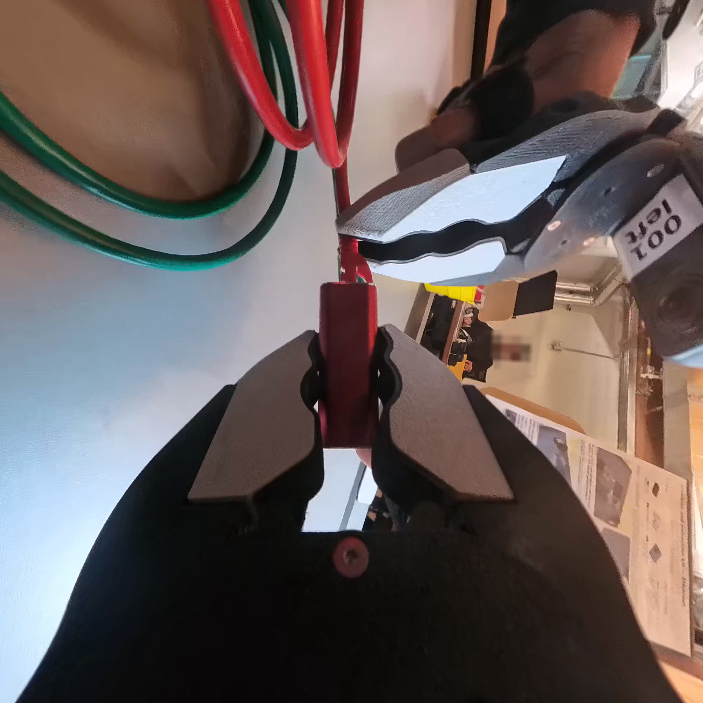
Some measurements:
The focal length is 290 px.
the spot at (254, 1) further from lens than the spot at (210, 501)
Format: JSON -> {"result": true}
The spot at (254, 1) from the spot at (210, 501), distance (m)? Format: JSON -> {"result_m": 0.180}
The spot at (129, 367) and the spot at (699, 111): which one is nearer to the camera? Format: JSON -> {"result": "spot at (129, 367)"}
